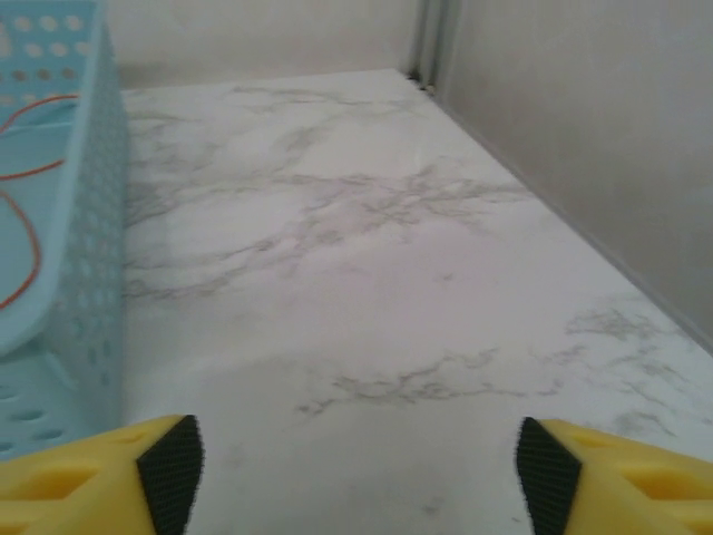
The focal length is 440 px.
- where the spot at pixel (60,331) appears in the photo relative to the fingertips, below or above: above
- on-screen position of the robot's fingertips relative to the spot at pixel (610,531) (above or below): above
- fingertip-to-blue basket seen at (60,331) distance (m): 0.090
